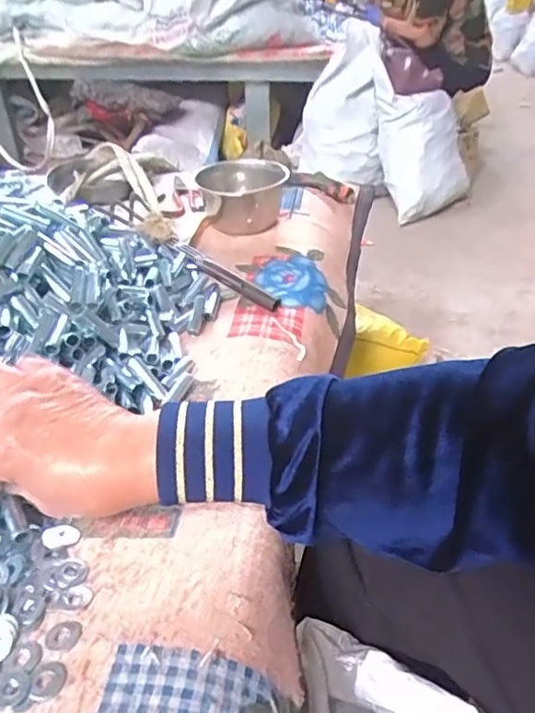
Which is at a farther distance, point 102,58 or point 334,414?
point 102,58

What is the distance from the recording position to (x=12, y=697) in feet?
0.98

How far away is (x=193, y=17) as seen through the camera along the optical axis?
2.15 meters

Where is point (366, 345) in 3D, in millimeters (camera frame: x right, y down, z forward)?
(204, -22, 1237)

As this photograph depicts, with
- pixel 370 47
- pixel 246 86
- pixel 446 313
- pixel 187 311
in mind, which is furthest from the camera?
pixel 246 86

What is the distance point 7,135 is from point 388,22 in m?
1.64

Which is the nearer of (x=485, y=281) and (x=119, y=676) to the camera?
(x=119, y=676)

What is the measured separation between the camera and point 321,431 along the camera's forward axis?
1.068 feet

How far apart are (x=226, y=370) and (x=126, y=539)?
18.6 centimetres

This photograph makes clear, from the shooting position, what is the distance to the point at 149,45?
228.5cm

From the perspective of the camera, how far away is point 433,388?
324 mm

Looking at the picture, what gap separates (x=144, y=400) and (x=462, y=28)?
263.6 centimetres

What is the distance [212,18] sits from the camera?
2.13 meters

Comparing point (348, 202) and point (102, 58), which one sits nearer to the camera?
point (348, 202)

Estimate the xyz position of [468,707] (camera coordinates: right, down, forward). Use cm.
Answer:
(12.8, 22.5, 37.6)

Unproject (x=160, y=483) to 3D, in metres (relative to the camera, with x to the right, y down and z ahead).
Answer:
(-0.060, 0.071, 0.334)

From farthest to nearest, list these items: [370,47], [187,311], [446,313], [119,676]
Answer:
[370,47] → [446,313] → [187,311] → [119,676]

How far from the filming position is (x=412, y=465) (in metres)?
0.32

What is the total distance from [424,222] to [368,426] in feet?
6.42

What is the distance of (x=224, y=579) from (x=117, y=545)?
0.250 feet

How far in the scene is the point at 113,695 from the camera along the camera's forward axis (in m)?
0.30

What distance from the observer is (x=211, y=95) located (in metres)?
2.35

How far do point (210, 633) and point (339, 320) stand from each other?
42.2 cm
